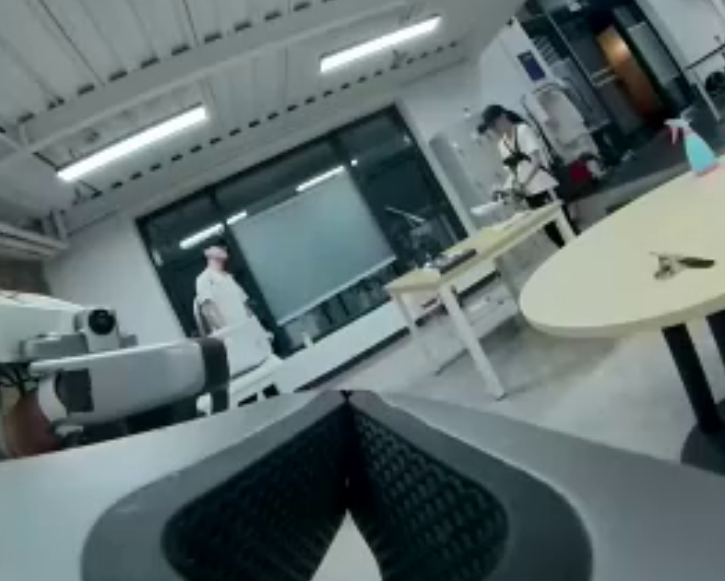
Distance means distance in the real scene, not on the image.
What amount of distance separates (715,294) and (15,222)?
5022 millimetres

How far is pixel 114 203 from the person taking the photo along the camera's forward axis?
13.114ft

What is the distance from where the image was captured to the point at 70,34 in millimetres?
1724

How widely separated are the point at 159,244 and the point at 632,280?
4.422 metres

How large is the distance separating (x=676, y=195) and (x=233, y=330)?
2142mm

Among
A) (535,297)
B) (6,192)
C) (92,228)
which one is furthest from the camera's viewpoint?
(92,228)

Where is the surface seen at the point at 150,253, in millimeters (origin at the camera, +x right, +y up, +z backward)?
(-2265, 319, -4220)

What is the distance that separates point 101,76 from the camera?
2.219 m

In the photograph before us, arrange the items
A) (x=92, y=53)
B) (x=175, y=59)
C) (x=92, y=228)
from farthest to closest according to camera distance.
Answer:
(x=92, y=228) → (x=175, y=59) → (x=92, y=53)

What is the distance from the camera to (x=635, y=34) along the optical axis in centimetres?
512.0

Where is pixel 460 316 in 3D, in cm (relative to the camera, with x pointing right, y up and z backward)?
(51.0, -14.6, -221.0)

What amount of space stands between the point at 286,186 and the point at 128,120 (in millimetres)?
1882

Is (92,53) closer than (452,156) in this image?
Yes

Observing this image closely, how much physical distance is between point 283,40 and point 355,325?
2988mm

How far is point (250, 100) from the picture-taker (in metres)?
3.603

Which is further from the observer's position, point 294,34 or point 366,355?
point 366,355

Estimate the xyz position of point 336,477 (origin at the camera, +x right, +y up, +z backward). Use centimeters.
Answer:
(-0.7, -5.0, -11.4)

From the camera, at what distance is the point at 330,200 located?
4524 millimetres

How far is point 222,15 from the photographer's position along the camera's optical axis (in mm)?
2238

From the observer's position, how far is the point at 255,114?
4005 mm

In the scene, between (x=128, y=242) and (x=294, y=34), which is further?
(x=128, y=242)

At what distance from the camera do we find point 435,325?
4.480 metres

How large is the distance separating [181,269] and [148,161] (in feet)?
3.922
